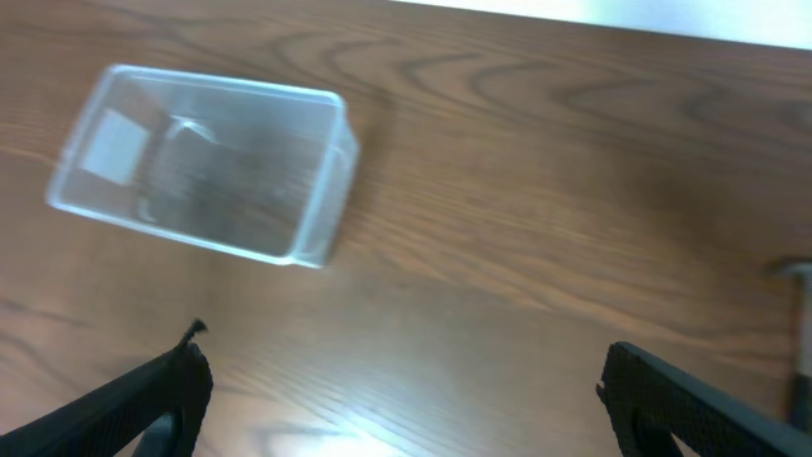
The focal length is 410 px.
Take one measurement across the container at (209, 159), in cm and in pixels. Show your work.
Physical span: about 31.7 cm
Edge pixels: (77, 126), (349, 188)
Span in pixels = sqrt((349 - 77)^2 + (188 - 126)^2) = 279 px
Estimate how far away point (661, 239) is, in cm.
42.0
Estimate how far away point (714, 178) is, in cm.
42.6
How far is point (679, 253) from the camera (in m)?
0.414
